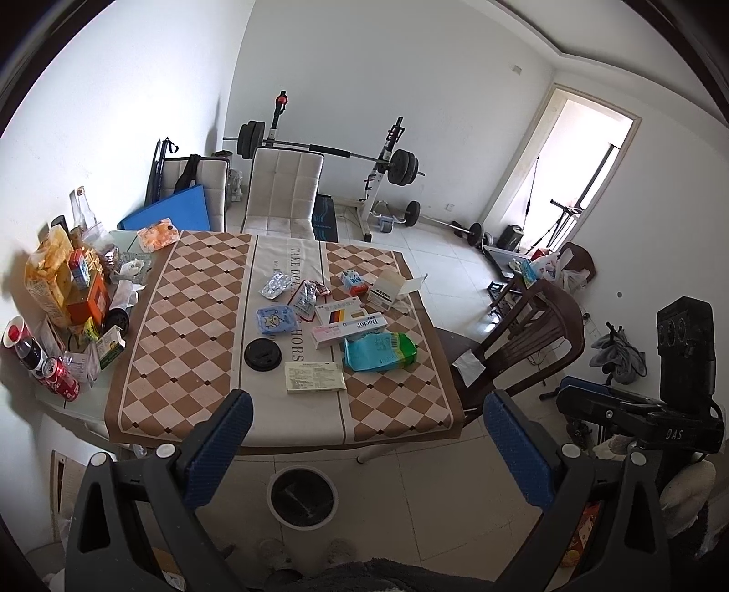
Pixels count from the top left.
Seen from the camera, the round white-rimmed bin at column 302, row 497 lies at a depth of seventy-eight centimetres.
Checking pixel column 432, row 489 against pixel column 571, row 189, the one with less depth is pixel column 432, row 489.
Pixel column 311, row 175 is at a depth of one hundred twenty-two centimetres.
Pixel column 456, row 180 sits two hundred forty-eight centimetres from the camera.
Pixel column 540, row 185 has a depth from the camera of two hundred fifty centimetres.
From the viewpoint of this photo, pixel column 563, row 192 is two hundred fifty-six centimetres away.
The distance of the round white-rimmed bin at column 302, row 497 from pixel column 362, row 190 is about two hundred thirty-four centimetres.
